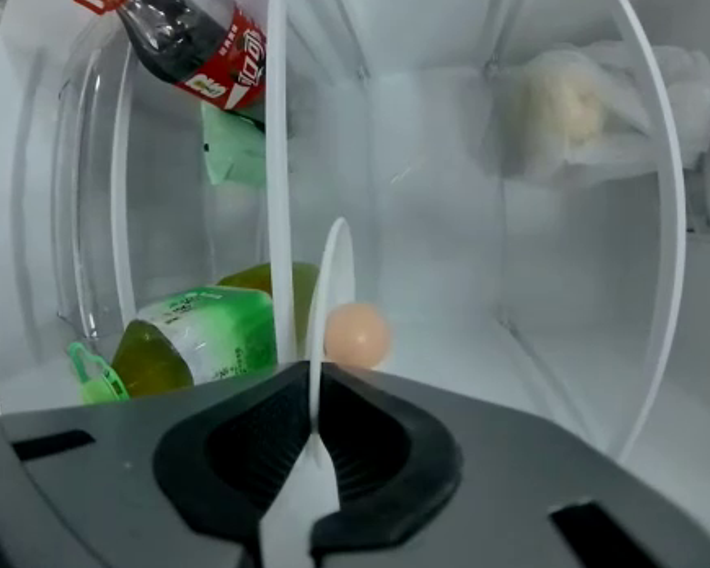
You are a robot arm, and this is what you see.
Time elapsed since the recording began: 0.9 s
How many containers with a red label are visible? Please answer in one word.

One

What's the spatial distance between the green bottle at <186, 337> and the egg at <358, 333> (inches)? Round it. Leave out the unit.

5

What distance is there between the cola bottle at <190, 36> and point <407, 97> (inches)? Round it. Leave out the unit.

13

What's the distance from my viewpoint to the green bottle at <186, 337> (inches)? Round it. Leave out the unit.

6

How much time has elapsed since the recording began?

0.9 seconds

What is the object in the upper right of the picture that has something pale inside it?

A translucent plastic bag

How far back from the lens is the cola bottle at <190, 36> (inches)? Round it. Leave out the unit.

4

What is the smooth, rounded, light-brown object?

An egg

